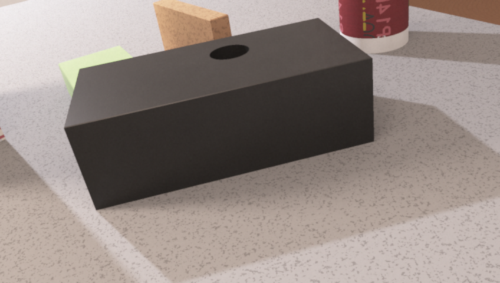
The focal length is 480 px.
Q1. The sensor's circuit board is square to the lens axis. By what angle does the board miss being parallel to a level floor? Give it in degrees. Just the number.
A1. 60

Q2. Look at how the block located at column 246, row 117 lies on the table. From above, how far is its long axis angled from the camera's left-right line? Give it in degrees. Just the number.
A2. 12

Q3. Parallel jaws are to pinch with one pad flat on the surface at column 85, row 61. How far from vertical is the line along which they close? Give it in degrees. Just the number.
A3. 0

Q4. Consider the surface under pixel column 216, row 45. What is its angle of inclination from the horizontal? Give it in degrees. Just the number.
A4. 1

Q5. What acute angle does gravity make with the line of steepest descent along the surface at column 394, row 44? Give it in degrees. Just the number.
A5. 0

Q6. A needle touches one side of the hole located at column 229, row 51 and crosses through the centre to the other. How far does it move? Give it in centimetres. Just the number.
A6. 2.9

